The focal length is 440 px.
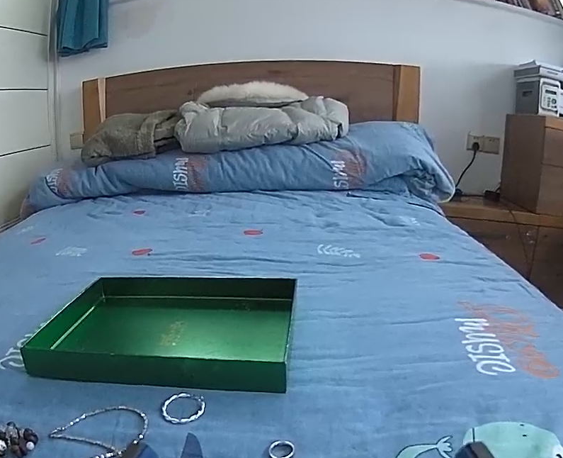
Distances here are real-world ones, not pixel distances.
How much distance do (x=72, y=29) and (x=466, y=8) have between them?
184.4 cm

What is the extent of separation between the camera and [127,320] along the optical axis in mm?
544

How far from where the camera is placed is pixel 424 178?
148.5cm

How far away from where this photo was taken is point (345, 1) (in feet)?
5.96

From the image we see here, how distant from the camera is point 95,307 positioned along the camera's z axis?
1.920ft

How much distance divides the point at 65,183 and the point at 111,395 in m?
1.32

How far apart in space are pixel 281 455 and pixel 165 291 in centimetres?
35.4

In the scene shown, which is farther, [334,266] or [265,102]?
[265,102]

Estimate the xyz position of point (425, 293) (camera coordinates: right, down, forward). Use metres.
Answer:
(0.220, 0.093, 0.631)

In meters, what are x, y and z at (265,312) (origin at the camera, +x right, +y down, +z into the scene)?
(-0.022, 0.108, 0.561)

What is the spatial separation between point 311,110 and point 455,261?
954mm

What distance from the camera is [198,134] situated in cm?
147.5

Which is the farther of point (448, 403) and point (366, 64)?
point (366, 64)

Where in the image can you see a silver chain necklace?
(101, 438)

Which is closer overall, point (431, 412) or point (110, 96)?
point (431, 412)

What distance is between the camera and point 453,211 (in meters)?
1.62

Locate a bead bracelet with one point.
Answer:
(13, 442)

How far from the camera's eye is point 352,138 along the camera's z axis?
1.56 meters

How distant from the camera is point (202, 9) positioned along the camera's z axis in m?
1.86

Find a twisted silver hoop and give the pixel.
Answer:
(184, 408)

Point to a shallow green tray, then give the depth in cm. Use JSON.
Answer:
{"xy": [158, 371], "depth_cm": 39.4}
